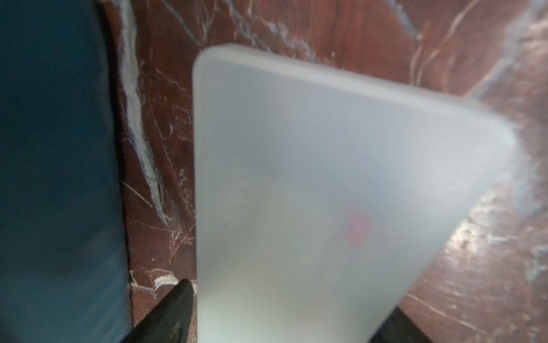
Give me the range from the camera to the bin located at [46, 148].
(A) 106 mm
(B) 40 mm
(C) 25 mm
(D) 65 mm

(D)

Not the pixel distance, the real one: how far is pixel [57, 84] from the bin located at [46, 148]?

19 mm

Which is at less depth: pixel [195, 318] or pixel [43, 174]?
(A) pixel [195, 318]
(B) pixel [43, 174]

(B)

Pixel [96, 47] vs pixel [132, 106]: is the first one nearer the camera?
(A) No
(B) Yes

(B)

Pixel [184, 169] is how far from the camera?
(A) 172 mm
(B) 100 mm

(B)

